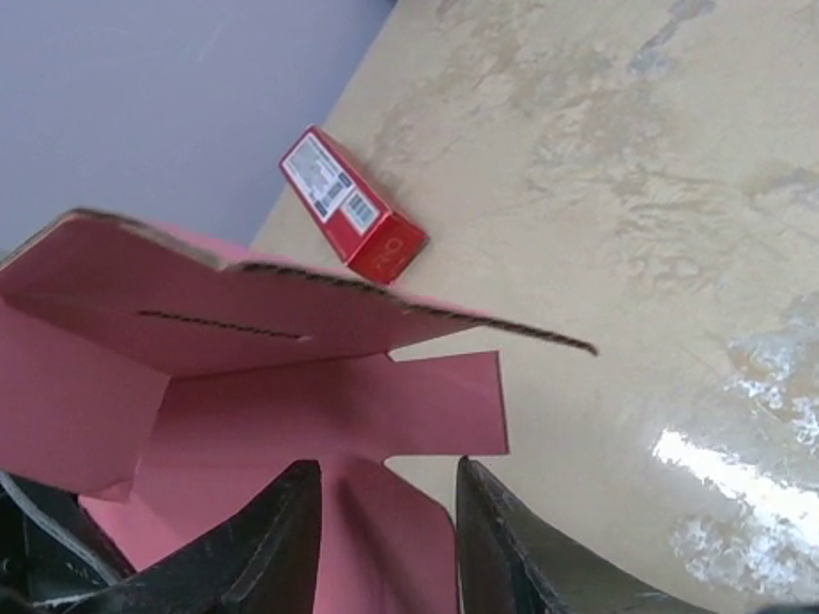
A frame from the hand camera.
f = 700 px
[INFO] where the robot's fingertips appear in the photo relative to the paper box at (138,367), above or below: below
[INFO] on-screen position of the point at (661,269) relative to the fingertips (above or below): above
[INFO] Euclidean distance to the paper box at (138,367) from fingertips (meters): 0.062
